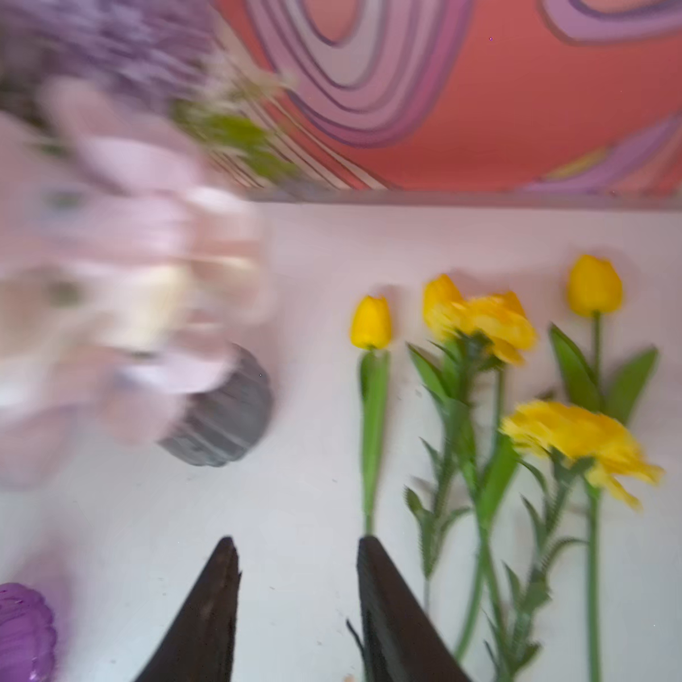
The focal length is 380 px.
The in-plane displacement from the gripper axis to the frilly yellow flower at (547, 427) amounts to 0.152 meters right and 0.060 meters down.
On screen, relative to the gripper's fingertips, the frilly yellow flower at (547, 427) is higher.
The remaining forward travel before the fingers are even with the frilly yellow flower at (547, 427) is 0.124 meters.
